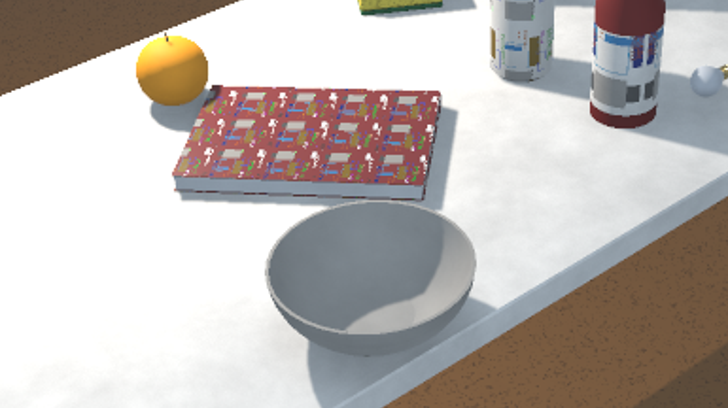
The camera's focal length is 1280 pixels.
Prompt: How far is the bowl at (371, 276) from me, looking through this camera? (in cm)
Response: 107.2 centimetres

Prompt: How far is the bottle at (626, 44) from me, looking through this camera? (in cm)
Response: 118.2 centimetres

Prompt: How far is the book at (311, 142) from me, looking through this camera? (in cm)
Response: 121.9 centimetres

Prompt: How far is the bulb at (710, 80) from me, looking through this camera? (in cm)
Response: 125.2 centimetres

